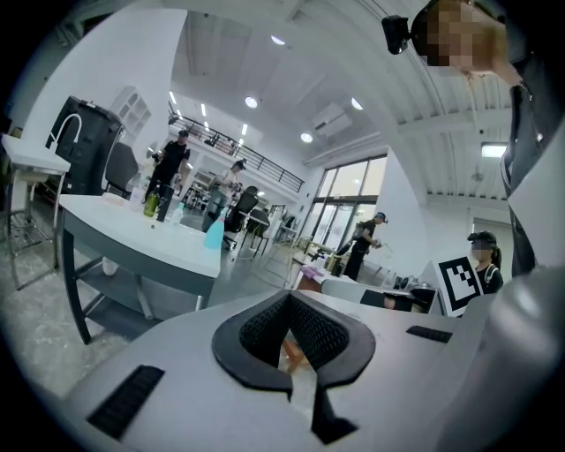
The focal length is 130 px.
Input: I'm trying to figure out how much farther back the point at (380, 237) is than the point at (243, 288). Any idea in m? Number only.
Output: 1.60
